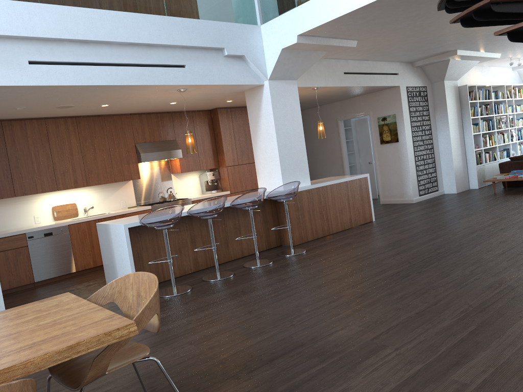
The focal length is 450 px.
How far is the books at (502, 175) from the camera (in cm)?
991.6
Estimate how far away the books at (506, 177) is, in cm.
951.0
